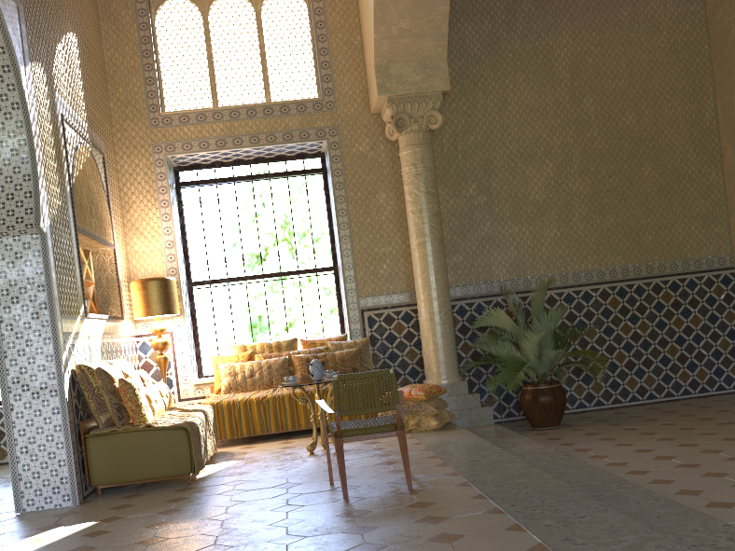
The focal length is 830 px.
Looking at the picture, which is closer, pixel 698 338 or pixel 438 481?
pixel 438 481

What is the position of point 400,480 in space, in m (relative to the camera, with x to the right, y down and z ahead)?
(0.35, 2.15, 8.52)

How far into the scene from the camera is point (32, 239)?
30.4 ft

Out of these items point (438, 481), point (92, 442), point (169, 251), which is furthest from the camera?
point (169, 251)

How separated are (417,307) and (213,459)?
4798 millimetres

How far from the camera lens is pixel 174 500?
8826 mm

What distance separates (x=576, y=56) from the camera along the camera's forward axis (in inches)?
602

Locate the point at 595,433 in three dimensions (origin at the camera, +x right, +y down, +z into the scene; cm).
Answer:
(346, 239, 1244)

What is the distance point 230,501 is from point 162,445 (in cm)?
156

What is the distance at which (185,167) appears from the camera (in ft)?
50.6

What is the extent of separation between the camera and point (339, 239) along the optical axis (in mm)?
14634

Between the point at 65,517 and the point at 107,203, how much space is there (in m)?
5.93

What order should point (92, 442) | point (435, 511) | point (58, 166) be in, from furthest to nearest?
point (58, 166) > point (92, 442) > point (435, 511)

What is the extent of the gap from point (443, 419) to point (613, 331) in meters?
4.43

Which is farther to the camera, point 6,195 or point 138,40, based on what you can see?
point 138,40

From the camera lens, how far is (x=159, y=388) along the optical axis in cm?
1138

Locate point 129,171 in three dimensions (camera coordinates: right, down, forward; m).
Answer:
(-4.12, -1.80, 14.37)

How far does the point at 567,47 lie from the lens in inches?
601

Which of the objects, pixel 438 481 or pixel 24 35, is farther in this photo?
pixel 24 35

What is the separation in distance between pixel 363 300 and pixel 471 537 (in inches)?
344

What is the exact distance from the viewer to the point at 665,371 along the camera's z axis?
1503 cm

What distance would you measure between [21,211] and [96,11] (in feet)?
21.2

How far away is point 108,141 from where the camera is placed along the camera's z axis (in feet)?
45.7
